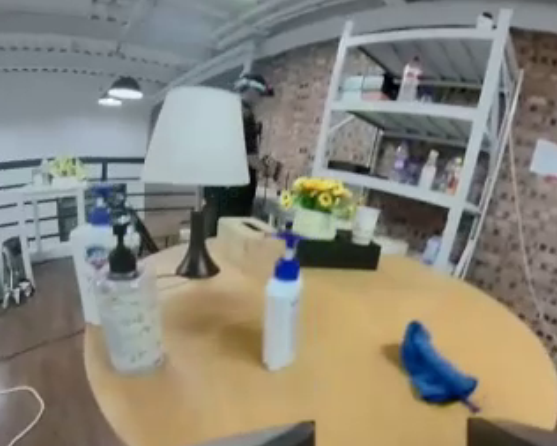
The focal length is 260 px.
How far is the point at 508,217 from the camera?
1.24 m

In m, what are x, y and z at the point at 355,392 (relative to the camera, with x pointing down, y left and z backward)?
(0.206, -0.082, -0.274)

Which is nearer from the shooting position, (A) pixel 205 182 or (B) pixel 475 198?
(A) pixel 205 182

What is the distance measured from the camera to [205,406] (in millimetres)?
259

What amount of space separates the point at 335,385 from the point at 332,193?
0.55 metres

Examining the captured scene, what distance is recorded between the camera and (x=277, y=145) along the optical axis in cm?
305.2

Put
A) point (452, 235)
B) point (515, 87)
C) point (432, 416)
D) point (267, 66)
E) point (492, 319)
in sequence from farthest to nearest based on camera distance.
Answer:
point (267, 66), point (515, 87), point (452, 235), point (492, 319), point (432, 416)

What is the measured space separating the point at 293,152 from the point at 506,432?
2.91 metres

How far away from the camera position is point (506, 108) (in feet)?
4.04

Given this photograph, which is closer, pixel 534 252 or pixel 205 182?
pixel 205 182

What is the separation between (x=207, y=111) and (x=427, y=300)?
0.62 metres

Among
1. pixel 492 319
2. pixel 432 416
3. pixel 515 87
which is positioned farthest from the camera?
pixel 515 87

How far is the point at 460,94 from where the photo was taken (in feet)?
4.96

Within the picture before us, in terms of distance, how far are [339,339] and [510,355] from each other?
0.34 metres

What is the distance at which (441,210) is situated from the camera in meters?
1.61

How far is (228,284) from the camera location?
579 millimetres

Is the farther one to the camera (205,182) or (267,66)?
(267,66)

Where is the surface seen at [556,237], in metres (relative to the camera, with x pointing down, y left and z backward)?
(-0.021, -1.546, -0.997)

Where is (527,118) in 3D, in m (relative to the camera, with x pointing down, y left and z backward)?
(-0.760, -1.408, -1.169)

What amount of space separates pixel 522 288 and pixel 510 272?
13.2cm

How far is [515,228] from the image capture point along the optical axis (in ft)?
3.95

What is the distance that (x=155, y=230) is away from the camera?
3610 mm

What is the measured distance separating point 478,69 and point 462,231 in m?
1.04
